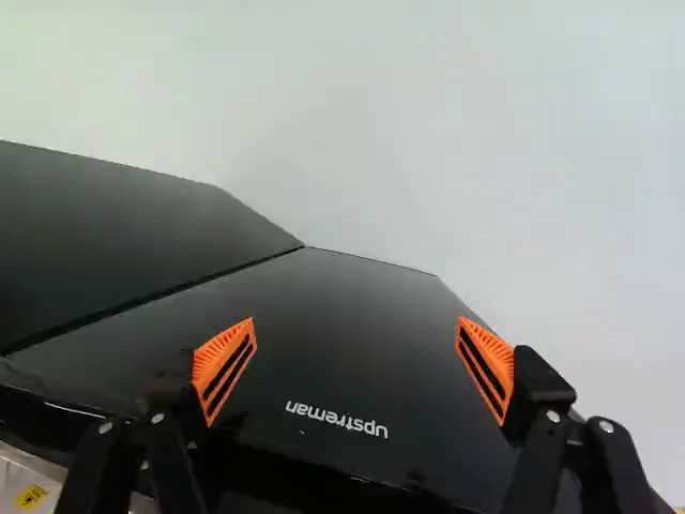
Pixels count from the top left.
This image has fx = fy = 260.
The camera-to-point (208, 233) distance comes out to 515 mm.
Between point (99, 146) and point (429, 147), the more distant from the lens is point (99, 146).
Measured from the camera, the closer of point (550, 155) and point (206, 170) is point (550, 155).
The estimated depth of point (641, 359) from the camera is 844 mm.
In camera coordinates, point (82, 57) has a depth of 884 mm.
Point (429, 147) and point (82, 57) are 1299 mm apart.
